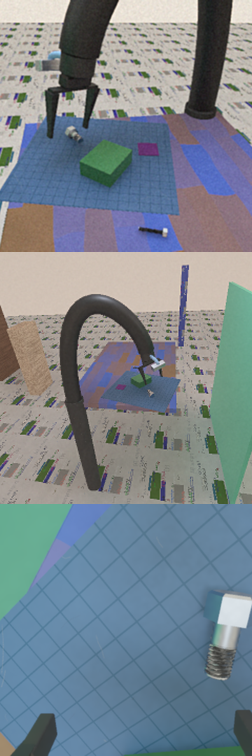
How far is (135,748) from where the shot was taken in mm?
197

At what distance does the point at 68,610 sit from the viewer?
18.2 cm

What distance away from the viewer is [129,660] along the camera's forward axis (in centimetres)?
18.0

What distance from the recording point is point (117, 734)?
0.649ft

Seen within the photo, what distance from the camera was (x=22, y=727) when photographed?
0.721ft

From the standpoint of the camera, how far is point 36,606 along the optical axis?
188mm

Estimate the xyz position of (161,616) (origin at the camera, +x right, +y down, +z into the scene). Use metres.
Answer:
(0.023, -0.009, 0.166)

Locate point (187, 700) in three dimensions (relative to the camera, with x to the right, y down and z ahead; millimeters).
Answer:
(42, 49, 176)

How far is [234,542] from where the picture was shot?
0.476 ft

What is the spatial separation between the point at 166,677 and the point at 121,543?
93 millimetres

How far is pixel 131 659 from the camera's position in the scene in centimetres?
17.9

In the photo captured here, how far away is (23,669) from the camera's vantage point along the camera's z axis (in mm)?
205

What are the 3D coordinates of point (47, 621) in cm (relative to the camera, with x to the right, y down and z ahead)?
(-5.7, -0.6, 18.9)

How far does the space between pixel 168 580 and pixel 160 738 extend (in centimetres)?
11.4

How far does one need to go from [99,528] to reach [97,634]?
69 mm
